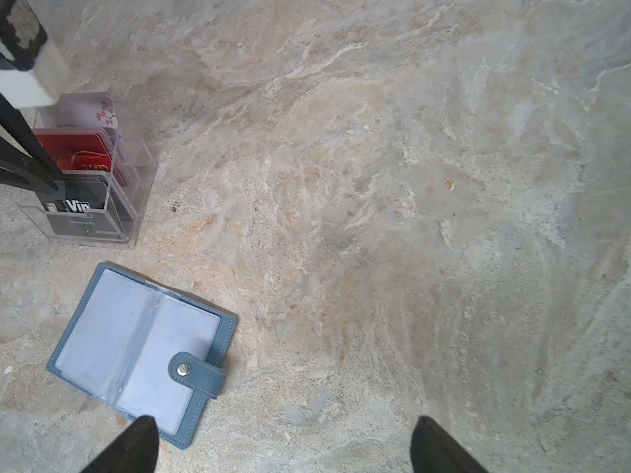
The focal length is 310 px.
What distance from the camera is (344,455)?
0.718 ft

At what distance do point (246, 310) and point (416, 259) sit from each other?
15.0cm

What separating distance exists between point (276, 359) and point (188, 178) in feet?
0.649

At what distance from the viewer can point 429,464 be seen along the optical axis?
7.9cm

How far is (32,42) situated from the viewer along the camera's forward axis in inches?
5.96

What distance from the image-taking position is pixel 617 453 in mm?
213

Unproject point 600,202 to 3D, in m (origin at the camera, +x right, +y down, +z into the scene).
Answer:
(0.220, -0.023, 0.274)

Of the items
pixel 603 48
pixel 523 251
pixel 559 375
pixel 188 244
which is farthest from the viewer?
pixel 603 48

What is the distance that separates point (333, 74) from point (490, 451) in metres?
0.344

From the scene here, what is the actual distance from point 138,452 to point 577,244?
314 mm

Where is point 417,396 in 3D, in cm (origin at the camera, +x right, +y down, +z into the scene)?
(7.3, 11.2, 23.0)

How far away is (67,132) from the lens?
26.3cm

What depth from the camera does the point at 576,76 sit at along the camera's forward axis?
319mm

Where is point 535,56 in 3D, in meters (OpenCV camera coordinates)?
(0.203, -0.157, 0.332)

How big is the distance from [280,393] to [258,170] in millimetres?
198

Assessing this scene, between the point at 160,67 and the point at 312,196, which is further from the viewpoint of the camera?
the point at 160,67

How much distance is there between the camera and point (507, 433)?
0.720ft

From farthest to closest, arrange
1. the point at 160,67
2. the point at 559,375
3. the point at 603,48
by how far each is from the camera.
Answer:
the point at 160,67 → the point at 603,48 → the point at 559,375

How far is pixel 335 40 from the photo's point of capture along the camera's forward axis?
0.366 meters

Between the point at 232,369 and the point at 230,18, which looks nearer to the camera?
the point at 232,369

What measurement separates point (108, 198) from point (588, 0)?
48.9 cm

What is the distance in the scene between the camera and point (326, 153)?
31.3 cm

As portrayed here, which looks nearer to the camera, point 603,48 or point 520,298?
point 520,298
